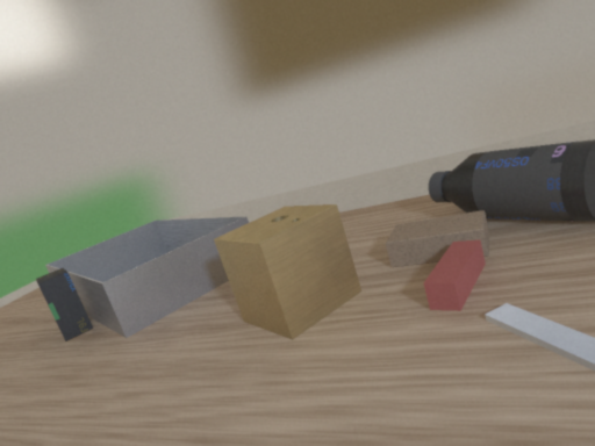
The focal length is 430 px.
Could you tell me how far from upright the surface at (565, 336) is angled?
about 90 deg
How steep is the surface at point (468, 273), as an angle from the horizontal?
about 89 deg
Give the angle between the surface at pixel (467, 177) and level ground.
about 57 deg
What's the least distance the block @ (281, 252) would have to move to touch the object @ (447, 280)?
about 5.8 cm
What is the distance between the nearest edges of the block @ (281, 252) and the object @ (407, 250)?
about 3.9 cm
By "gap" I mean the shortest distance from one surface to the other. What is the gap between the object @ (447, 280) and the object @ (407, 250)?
about 0.8 cm
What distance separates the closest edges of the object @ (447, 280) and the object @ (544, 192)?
about 5.9 cm
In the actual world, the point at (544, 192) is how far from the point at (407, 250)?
about 10.3 cm
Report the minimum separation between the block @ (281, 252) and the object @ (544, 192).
about 12.2 cm
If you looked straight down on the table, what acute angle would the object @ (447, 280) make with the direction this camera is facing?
about 39 deg
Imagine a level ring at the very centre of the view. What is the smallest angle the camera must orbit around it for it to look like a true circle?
about 77 deg
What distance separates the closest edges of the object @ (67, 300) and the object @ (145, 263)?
about 0.5 cm
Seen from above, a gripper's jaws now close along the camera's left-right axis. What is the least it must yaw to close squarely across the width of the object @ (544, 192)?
about 31 deg
